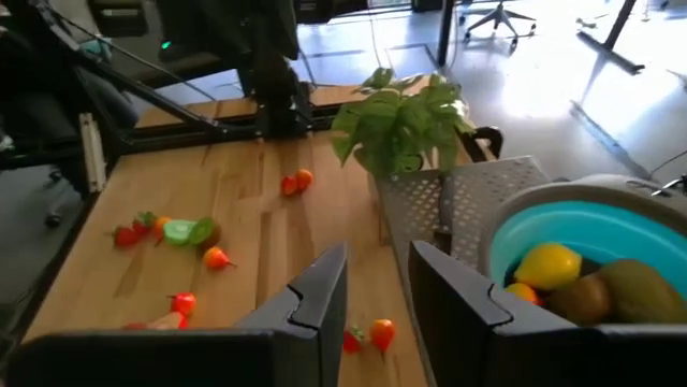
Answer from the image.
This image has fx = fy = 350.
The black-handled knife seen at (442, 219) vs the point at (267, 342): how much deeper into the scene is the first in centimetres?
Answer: around 35.7 cm
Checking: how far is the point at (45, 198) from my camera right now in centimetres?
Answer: around 186.7 cm
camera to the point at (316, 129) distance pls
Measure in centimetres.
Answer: around 77.2 cm
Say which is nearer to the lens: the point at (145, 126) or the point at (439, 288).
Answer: the point at (439, 288)
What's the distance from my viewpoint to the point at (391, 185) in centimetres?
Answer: around 44.5 cm
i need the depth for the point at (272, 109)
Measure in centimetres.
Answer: around 73.0 cm
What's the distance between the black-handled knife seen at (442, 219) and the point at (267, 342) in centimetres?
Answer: around 37.4 cm
